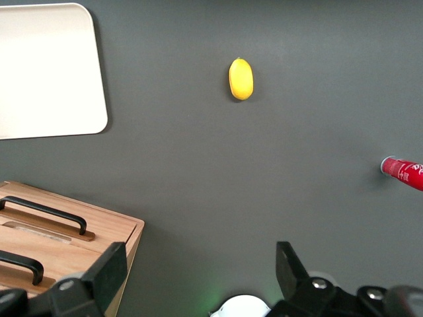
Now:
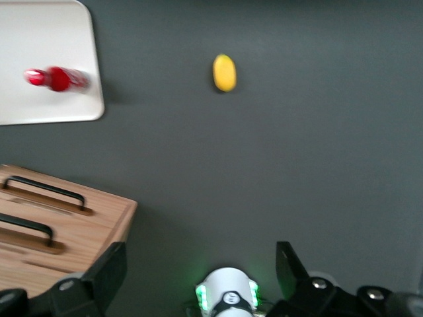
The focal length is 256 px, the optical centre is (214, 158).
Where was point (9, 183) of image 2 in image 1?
[6, 204]
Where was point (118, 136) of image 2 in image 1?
[124, 150]
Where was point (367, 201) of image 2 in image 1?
[406, 221]
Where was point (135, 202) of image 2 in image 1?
[142, 222]
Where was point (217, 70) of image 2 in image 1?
[233, 76]
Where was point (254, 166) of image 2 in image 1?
[275, 183]
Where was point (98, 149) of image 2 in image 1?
[102, 164]
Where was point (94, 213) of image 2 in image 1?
[95, 238]
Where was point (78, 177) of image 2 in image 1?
[82, 194]
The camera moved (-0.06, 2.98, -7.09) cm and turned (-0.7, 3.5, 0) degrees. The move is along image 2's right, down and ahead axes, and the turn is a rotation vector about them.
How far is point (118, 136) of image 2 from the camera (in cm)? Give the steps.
Match in image 1: (124, 150)
Lens distortion: small
Without the rotation = (124, 150) rotated by (0.7, -3.5, 0) degrees = (106, 147)
Shift in x = 106 − 118 = -12 px
Pixels from centre = 106 − 214 = -108 px
Depth = (focal length × move right − pixels from centre × move ahead) ÷ shift = (256 × (-0.06) − (-108) × (-7.09)) ÷ (-12) = (-15.36 − 765.72) ÷ (-12) = -781.08 ÷ (-12) = 65.1 cm
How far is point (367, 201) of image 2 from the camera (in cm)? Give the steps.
Match in image 1: (406, 221)
Lens distortion: small
Without the rotation = (406, 221) rotated by (0.7, -3.5, 0) degrees = (382, 215)
Shift in x = 382 − 367 = 15 px
Pixels from centre = 382 − 214 = 168 px
Depth = (focal length × move right − pixels from centre × move ahead) ÷ shift = (256 × (-0.06) − 168 × (-7.09)) ÷ 15 = (-15.36 − (-1191.12)) ÷ 15 = 1175.76 ÷ 15 = 78.4 cm
